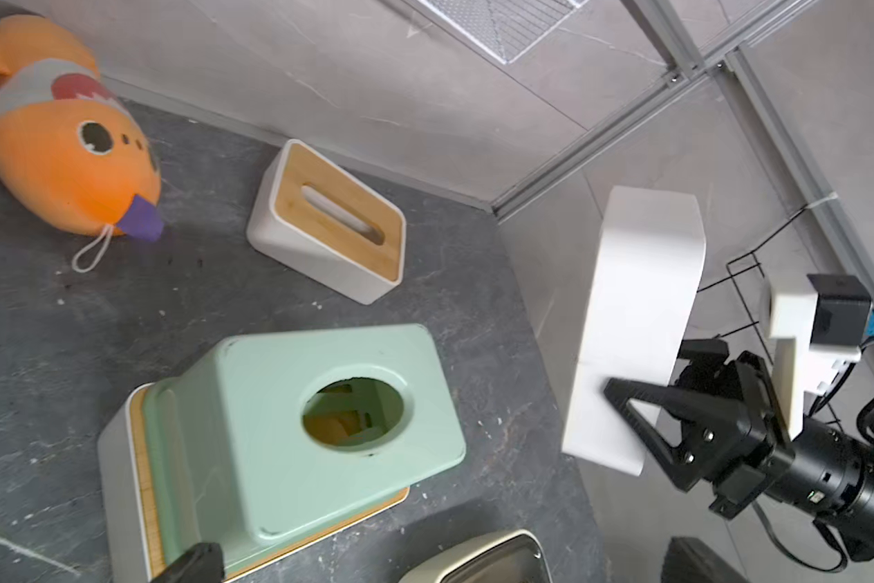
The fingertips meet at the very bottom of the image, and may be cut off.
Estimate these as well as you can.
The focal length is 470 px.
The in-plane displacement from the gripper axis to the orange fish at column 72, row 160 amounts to 27.0 cm left and 2.6 cm up.
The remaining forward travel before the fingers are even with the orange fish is 28.2 cm.
